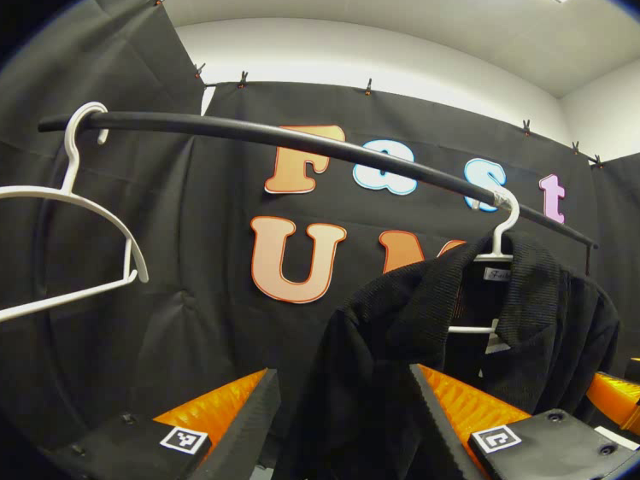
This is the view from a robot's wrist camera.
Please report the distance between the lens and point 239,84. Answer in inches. 42.7 inches.
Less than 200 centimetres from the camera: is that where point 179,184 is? Yes.
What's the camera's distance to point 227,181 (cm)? 98.0 centimetres.
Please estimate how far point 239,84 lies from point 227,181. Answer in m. 0.605 metres.
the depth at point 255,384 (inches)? 4.5 inches.
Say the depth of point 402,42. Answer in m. 1.164 metres.
